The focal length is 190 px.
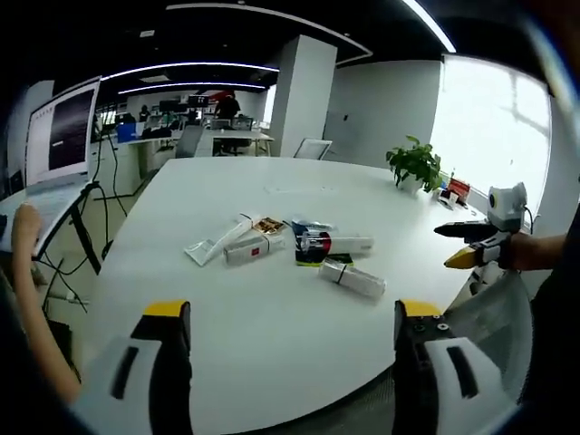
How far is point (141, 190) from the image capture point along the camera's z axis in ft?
6.65

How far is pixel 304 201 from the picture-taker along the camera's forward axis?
2.013 ft

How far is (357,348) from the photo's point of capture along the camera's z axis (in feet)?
0.68

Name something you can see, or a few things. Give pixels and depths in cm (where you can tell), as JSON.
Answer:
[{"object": "potted plant", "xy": [415, 168], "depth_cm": 90.2}, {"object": "white tube", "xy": [217, 241], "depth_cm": 34.3}, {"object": "red band", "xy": [327, 242]}, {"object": "grey mesh chair", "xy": [494, 335]}, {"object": "clear bottle", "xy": [352, 279]}, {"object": "large white table", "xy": [272, 317], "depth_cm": 24.3}]

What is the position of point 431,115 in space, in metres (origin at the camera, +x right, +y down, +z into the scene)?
(1.899, -1.393, 1.841)

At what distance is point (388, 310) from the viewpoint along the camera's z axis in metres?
0.27

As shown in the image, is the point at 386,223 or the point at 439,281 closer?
the point at 439,281

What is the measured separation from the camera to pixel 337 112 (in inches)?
134.44

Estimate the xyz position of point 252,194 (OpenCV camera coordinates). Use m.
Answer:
(-0.135, -0.073, 0.612)

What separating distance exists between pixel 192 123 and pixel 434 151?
428.8 centimetres

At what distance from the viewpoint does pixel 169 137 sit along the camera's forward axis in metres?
1.88

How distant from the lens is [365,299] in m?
0.29

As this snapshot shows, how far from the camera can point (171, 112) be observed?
402.2 cm

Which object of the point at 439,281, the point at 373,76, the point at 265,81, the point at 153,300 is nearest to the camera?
the point at 153,300

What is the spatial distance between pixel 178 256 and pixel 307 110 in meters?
3.04

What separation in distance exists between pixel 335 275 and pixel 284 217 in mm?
232

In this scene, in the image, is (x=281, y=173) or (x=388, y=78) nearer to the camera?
(x=281, y=173)

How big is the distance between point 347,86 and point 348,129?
954 mm
